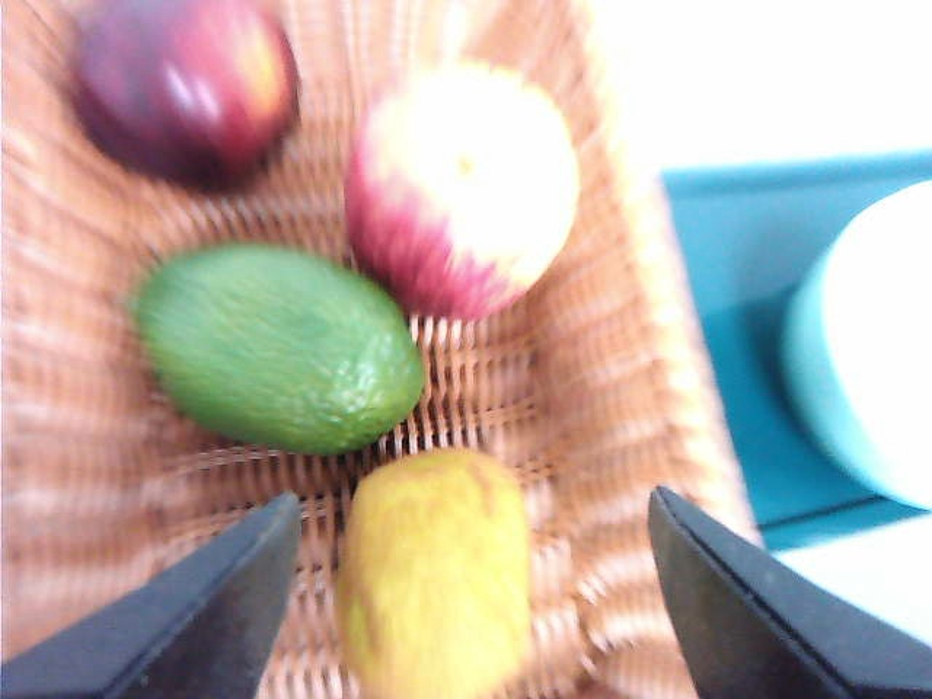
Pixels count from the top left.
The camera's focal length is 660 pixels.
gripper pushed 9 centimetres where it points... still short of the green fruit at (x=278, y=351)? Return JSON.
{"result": false}
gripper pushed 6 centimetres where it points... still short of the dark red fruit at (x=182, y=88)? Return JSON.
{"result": true}
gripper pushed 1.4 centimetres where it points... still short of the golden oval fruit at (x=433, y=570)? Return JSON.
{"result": true}
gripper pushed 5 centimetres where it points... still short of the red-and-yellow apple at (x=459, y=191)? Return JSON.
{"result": true}
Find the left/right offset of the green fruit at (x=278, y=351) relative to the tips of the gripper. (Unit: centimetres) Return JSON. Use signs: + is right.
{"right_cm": -5.4}
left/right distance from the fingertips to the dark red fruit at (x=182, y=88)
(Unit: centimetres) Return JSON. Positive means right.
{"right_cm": -8.4}
